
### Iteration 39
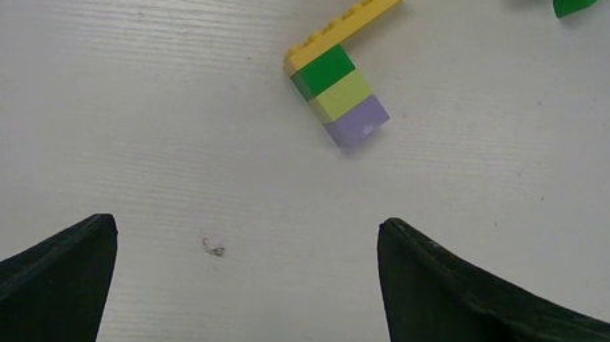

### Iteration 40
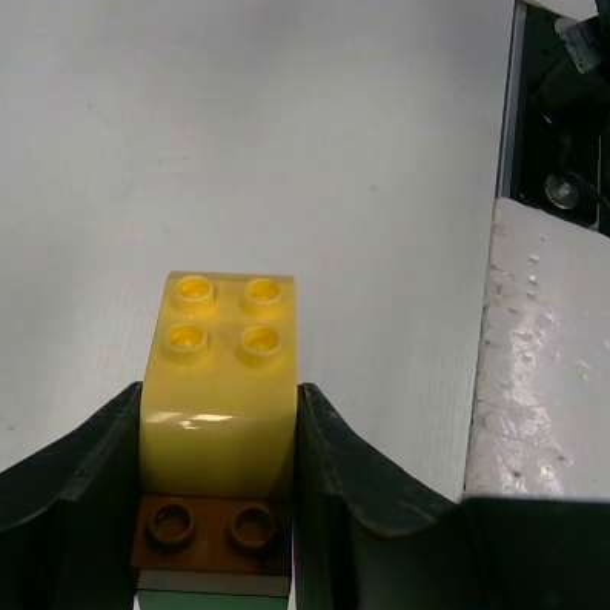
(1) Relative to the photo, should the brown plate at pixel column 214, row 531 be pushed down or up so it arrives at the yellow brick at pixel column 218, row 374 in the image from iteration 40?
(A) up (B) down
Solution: (A) up
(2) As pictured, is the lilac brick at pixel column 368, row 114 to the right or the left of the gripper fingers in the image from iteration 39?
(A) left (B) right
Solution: (B) right
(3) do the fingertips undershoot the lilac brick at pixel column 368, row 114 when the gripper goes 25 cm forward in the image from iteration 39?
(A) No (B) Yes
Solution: (A) No
